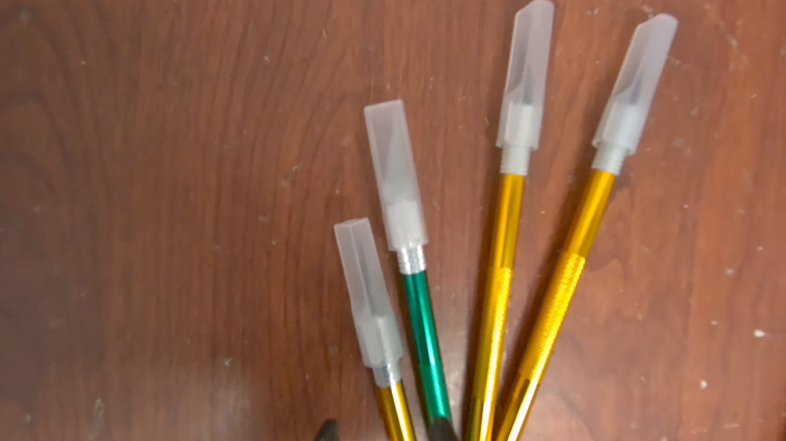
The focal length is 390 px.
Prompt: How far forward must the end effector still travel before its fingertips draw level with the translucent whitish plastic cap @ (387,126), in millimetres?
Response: Around 50 millimetres to go.

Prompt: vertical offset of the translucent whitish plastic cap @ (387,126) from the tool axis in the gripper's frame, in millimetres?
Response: Target offset 57 millimetres up.

